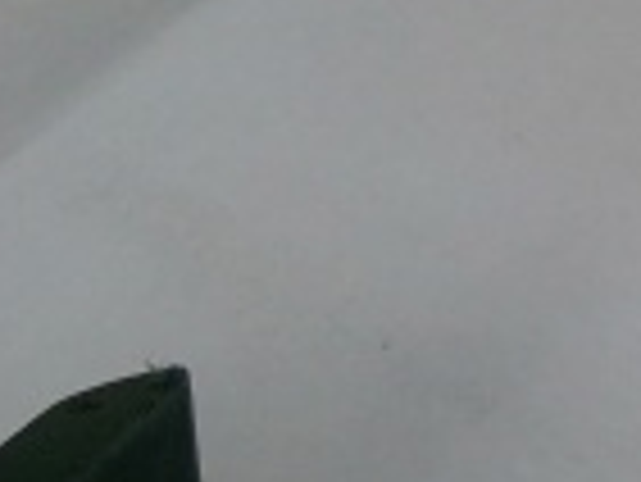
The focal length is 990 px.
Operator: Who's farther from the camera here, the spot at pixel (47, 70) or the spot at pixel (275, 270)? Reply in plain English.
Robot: The spot at pixel (47, 70), it's more distant.
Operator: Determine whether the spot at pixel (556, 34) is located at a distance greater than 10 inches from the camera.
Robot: nope
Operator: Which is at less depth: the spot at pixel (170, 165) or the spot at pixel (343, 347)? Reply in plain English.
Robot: Pretty sure it's the spot at pixel (343, 347).
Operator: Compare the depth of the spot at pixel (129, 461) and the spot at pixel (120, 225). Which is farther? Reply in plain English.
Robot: The spot at pixel (120, 225) is further.
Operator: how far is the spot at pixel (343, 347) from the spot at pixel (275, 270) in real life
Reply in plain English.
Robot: Somewhere around 0.7 inches.
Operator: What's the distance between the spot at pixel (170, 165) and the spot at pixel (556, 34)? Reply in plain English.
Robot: 3.1 inches or so.
